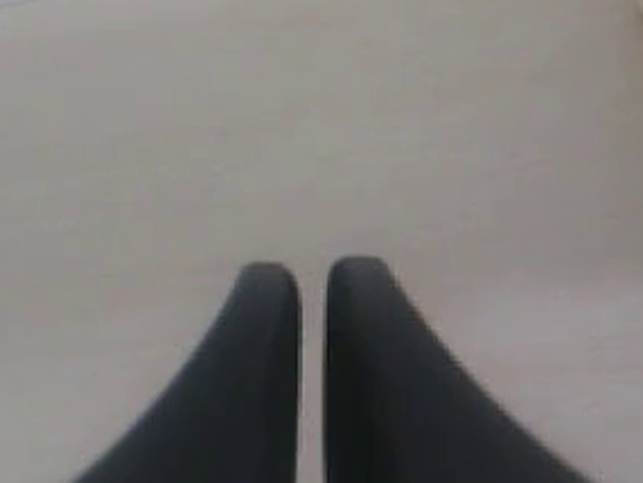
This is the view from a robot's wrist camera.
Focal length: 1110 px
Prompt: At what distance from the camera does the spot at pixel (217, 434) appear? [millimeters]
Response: The camera is 87 millimeters from the spot at pixel (217, 434).

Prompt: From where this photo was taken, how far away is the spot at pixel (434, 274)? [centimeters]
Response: 42.5 centimeters from the camera.

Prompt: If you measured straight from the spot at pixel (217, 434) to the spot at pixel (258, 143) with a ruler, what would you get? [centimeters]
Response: About 43.7 centimeters apart.

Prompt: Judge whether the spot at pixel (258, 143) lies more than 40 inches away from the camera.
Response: No

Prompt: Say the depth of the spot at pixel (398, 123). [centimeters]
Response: Close to 51.0 centimeters.

